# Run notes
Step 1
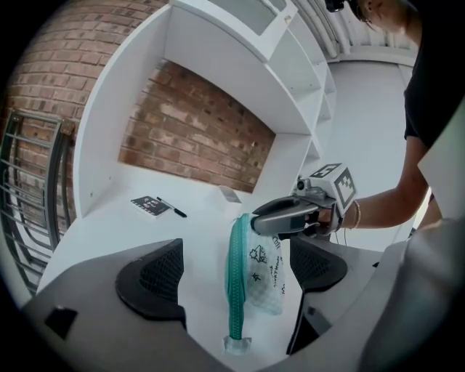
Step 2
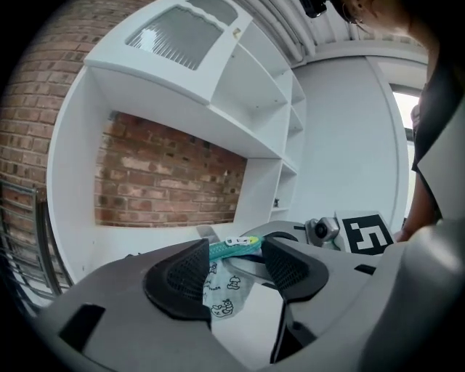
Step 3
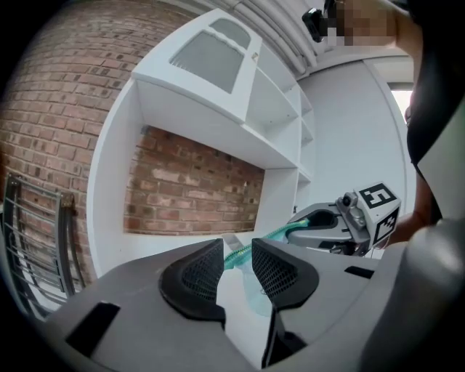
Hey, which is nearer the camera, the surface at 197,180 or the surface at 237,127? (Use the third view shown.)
surface at 237,127

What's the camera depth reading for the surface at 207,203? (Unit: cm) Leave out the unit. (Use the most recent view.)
58

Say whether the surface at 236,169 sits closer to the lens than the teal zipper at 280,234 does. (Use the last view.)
No

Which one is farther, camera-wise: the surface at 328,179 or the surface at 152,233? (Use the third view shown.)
surface at 328,179

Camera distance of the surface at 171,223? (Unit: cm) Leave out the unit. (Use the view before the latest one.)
50

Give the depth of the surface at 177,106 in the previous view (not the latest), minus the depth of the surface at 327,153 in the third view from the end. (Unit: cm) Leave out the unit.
-40

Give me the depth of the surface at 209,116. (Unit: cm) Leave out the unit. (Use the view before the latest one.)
27

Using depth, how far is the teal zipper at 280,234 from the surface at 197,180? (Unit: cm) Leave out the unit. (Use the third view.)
47

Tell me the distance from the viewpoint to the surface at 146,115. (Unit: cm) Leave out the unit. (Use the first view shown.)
32

